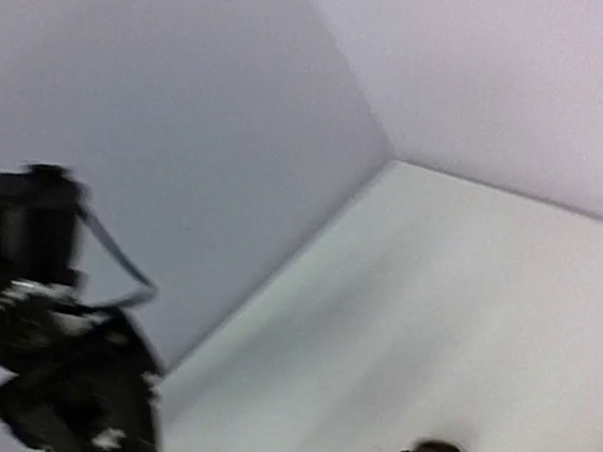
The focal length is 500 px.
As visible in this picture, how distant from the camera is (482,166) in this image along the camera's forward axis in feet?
2.257

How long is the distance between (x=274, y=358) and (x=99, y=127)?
1.213 feet

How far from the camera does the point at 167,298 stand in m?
0.707

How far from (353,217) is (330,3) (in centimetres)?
30.9

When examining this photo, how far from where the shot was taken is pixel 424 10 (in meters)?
0.539

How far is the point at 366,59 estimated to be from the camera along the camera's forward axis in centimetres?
69.2

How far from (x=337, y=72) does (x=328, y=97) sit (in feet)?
0.140

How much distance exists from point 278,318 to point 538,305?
1.096ft

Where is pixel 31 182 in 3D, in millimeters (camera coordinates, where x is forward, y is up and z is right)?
(292, 30, -176)

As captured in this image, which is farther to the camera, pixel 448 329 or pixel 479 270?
pixel 479 270

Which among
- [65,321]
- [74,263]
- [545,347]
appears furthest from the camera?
[545,347]

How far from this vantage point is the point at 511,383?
0.439m

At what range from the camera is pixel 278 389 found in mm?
571

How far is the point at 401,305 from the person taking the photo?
0.575 meters

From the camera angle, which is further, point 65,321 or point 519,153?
point 519,153

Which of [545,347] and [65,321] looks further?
[545,347]

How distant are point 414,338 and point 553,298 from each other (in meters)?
0.159

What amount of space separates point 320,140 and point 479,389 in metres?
0.478

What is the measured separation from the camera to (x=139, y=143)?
24.64 inches

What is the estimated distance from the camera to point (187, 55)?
0.633 metres

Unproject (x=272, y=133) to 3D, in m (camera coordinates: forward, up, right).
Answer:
(0.741, 0.140, -0.042)

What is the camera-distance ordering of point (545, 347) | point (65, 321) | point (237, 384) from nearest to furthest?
1. point (65, 321)
2. point (545, 347)
3. point (237, 384)

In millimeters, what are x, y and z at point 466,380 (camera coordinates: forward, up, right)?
(467, -153, 168)
